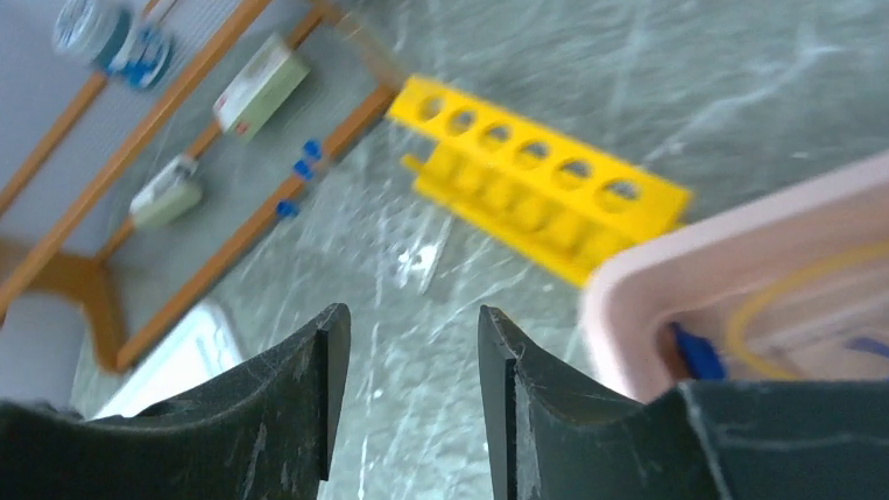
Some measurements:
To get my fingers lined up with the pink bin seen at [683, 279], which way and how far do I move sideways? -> Right 5.1 in
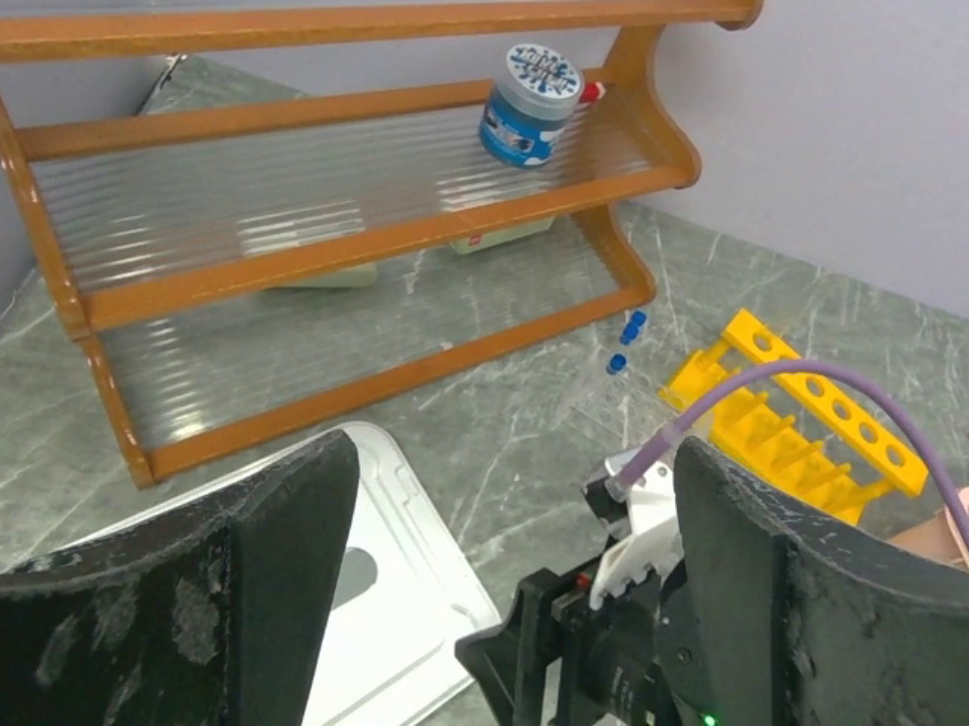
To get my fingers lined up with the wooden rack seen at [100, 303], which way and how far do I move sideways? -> Left 9.2 in
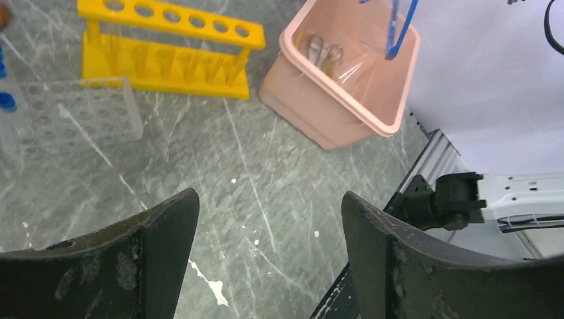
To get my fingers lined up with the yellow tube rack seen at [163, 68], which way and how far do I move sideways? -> Left 6.6 in
